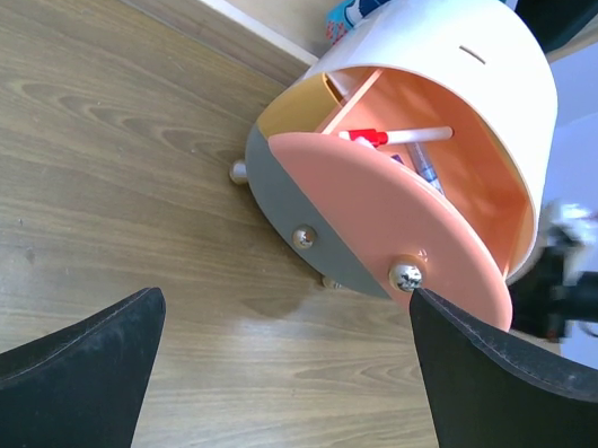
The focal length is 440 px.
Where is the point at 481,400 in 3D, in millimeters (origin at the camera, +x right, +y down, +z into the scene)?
(38, 37, 91)

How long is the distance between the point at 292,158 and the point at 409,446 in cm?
43.7

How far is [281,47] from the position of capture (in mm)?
464

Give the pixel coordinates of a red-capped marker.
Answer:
(368, 137)

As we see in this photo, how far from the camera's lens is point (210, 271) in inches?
16.23

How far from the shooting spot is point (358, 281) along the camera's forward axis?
0.437 m

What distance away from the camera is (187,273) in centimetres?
39.8

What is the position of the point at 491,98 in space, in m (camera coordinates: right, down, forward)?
(0.126, -0.082, 0.290)

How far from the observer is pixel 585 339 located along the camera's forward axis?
33.81 inches

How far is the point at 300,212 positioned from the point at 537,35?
28.3 centimetres

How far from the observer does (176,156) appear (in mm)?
417

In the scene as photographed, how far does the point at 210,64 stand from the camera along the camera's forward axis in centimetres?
46.5

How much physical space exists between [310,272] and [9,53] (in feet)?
1.095

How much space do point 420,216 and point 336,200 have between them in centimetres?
5.0

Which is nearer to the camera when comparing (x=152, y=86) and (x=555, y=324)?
(x=152, y=86)

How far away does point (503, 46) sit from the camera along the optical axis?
0.328 m

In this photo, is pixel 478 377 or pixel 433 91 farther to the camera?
pixel 433 91

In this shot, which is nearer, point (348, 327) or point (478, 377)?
point (478, 377)
